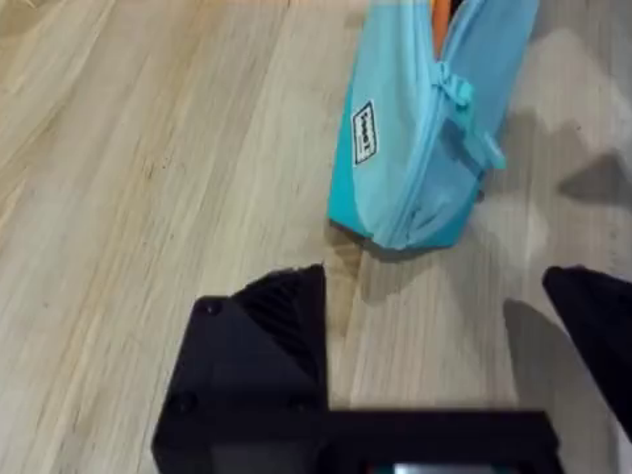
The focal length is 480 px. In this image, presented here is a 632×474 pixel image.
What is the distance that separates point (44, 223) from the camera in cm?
31.0

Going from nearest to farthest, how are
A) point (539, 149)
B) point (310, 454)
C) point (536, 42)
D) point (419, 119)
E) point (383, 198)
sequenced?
point (310, 454) → point (419, 119) → point (383, 198) → point (539, 149) → point (536, 42)

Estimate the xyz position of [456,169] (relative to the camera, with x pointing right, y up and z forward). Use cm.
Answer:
(6.6, 3.2, 22.5)

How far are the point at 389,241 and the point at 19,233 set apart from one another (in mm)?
235

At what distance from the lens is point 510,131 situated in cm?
30.2

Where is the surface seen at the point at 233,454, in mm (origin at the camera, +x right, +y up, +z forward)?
(-18, -48, 105)

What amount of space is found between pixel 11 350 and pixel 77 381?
0.05 m

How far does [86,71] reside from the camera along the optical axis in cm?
35.5

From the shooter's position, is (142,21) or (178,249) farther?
(142,21)

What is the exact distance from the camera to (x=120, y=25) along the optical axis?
369 millimetres

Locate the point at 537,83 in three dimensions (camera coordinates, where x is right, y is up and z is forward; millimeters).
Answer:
(146, 101, 313)

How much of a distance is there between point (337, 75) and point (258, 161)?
0.08 meters

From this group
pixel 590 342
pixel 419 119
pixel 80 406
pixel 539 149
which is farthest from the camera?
pixel 539 149

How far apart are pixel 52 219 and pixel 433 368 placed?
0.824 ft

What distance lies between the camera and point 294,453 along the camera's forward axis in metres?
0.10

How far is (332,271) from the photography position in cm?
27.8

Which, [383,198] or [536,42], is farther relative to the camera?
[536,42]

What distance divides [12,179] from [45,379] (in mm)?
139

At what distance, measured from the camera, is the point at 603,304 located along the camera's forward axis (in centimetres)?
16.8

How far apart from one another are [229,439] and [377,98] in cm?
19.5

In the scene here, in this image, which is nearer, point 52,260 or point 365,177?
point 365,177

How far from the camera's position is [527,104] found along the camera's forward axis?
1.010 feet

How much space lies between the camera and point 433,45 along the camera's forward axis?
0.22m
